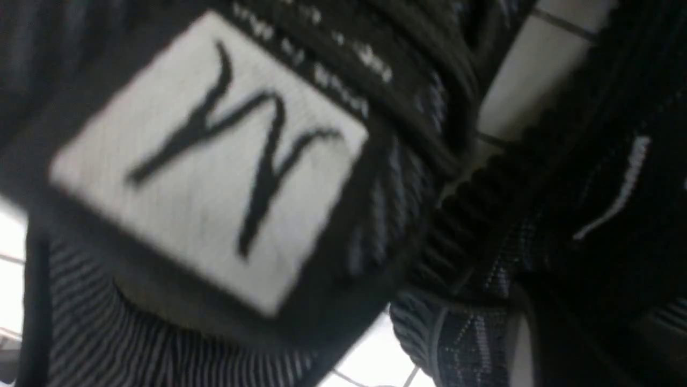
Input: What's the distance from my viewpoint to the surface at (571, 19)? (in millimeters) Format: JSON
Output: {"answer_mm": 143}
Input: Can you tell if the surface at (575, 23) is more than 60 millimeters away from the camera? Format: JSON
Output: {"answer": true}
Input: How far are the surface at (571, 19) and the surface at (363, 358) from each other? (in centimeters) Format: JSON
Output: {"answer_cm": 14.8}
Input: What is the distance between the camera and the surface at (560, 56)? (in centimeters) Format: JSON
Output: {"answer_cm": 14.8}
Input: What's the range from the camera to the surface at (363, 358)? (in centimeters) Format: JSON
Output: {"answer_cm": 20.6}
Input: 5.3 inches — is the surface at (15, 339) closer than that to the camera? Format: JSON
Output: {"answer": false}
